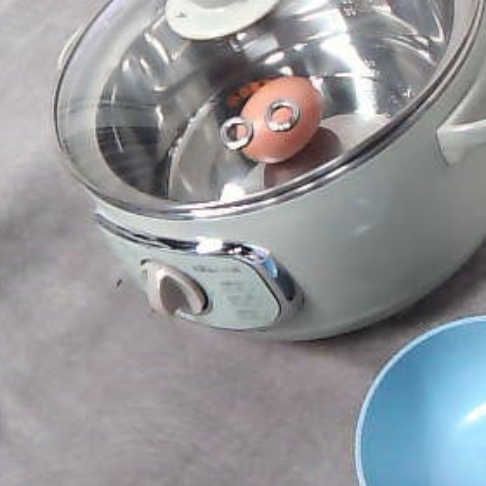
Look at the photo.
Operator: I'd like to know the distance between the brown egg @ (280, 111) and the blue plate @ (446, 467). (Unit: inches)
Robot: 8.3 inches
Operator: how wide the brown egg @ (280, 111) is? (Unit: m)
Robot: 0.044 meters
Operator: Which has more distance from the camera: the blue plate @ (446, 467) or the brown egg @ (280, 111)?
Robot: the brown egg
